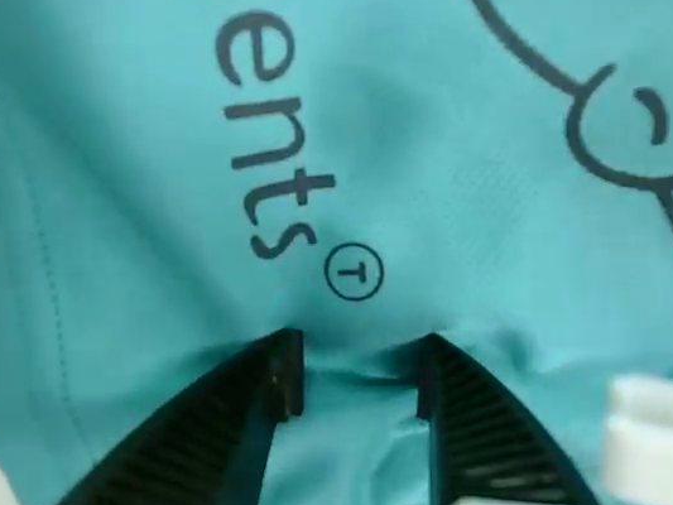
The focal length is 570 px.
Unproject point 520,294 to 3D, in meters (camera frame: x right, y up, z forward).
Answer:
(0.038, -0.009, 0.117)

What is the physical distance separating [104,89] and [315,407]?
0.249ft

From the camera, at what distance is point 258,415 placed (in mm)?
104

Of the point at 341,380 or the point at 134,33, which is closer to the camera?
the point at 134,33

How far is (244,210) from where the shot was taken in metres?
0.109

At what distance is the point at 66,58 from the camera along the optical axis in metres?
0.095

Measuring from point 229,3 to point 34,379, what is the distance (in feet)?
0.273

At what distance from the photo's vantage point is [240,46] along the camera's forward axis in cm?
9.7

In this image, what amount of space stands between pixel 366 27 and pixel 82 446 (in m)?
0.102

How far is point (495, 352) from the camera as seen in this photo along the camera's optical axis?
0.402 ft

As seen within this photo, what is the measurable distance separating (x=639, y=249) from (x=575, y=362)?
27 millimetres

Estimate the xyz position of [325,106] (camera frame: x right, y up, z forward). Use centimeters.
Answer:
(-0.2, 2.6, 10.2)

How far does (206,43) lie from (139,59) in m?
0.011

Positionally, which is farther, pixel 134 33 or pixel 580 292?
pixel 580 292

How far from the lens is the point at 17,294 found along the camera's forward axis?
0.364ft

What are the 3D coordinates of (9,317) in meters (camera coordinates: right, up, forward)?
(-0.065, -0.013, 0.112)

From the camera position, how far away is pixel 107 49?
0.094 metres

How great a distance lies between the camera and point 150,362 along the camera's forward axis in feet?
0.391

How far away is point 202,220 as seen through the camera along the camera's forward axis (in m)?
0.108

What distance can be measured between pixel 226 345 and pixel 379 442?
0.041m
